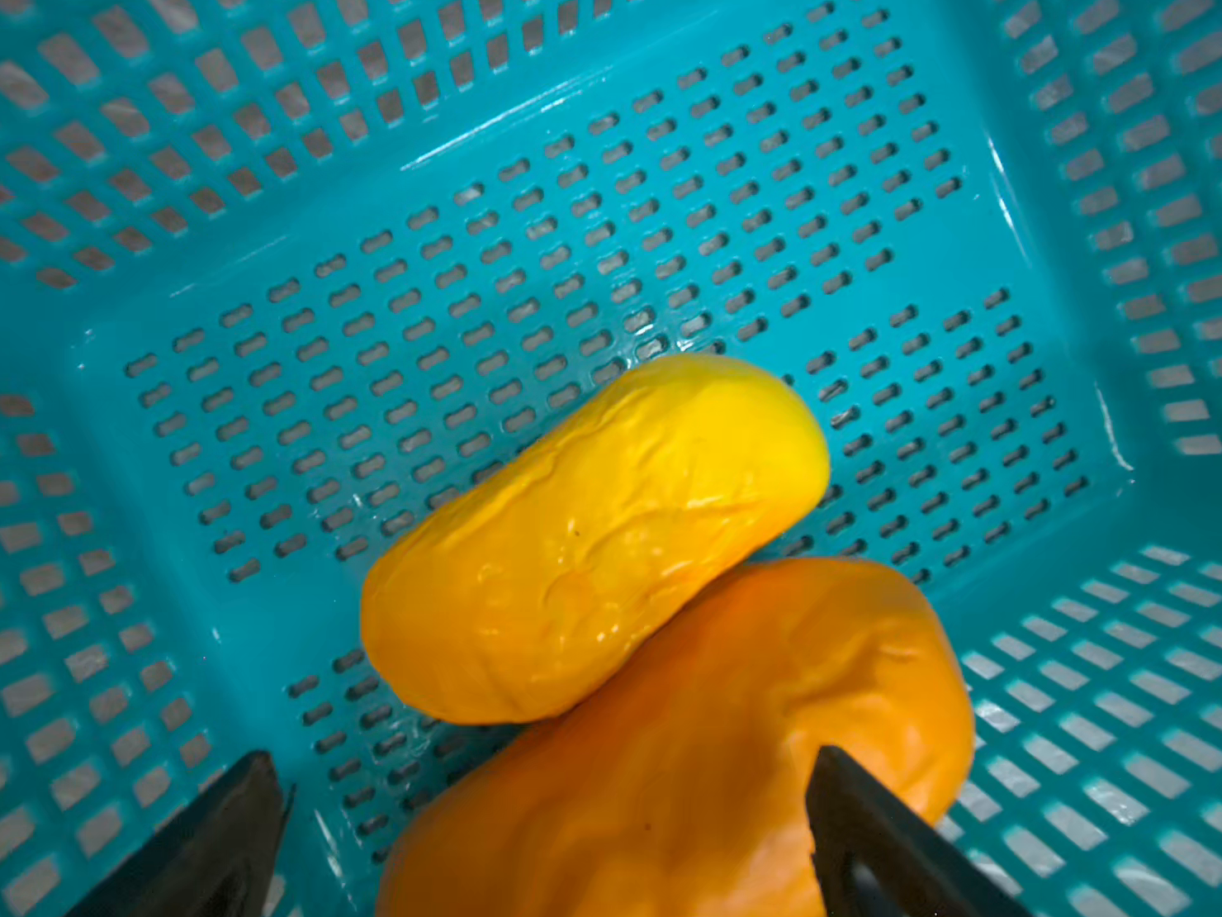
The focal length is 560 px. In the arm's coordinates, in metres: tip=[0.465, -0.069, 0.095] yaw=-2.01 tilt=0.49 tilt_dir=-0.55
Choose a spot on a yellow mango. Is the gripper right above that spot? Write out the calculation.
Yellow mango: pixel (512, 602)
Going straight down, the gripper lands at: (541, 711)
Error right in the picture ≈ -0.006 m
Error up in the picture ≈ 0.023 m
Picture right, in the arm's axes = (cos(yaw), sin(yaw)) = (cos(-2.01), sin(-2.01)) = (-0.425, -0.905)
Picture up, in the arm's axes = (-sin(yaw), cos(yaw)) = (0.905, -0.425)
Move = error right × picture right + error up × picture up = -0.006 × (-0.425, -0.905) + 0.023 × (0.905, -0.425) = (0.023, -0.004) m
Target = tip + move = (0.465, -0.069) + (0.023, -0.004) = (0.488, -0.073) m
Distance to move = √(0.023² + (-0.004)²) = 0.023 m
Lined up (within 0.02 m)? 0.023 ≥ 0.02, so no
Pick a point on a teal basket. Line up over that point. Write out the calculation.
Teal basket: pixel (215, 254)
Going straight down, the gripper lands at: (541, 711)
Error right in the picture ≈ -0.090 m
Error up in the picture ≈ 0.106 m
Picture right, in the arm's axes = (cos(yaw), sin(yaw)) = (cos(-2.01), sin(-2.01)) = (-0.425, -0.905)
Picture up, in the arm's axes = (-sin(yaw), cos(yaw)) = (0.905, -0.425)
Move = error right × picture right + error up × picture up = -0.090 × (-0.425, -0.905) + 0.106 × (0.905, -0.425) = (0.134, 0.036) m
Target = tip + move = (0.465, -0.069) + (0.134, 0.036) = (0.599, -0.033) m
Distance to move = √(0.134² + 0.036²) = 0.139 m
Lined up to begin with (within 0.02 m)? 0.139 ≥ 0.02, so no
